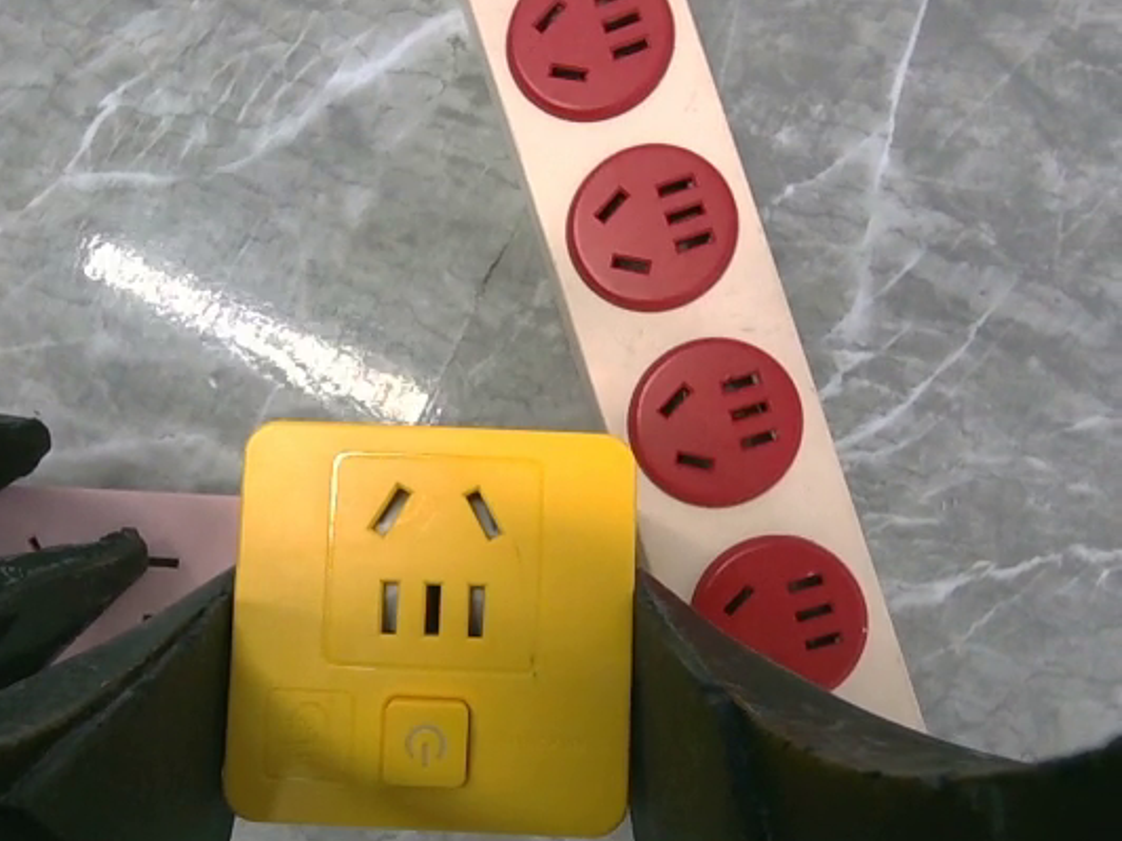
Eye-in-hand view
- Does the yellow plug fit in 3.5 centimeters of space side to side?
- no
